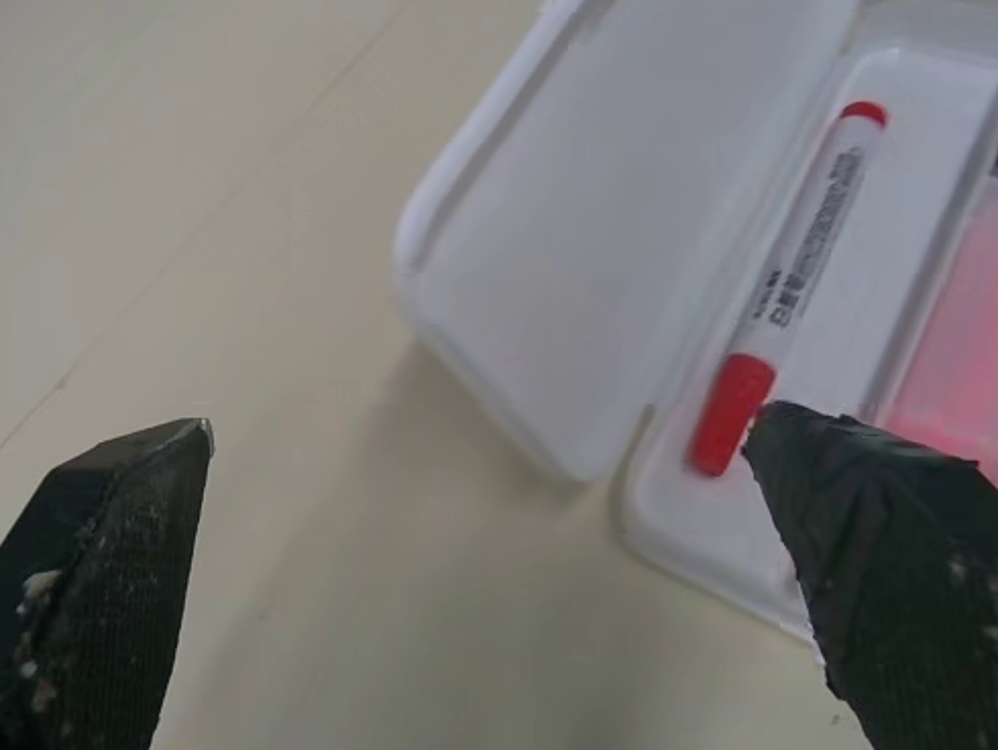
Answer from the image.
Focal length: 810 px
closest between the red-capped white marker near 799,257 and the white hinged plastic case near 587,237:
the white hinged plastic case
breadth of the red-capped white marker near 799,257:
1.3 centimeters
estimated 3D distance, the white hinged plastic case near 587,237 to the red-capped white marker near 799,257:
7.1 centimeters
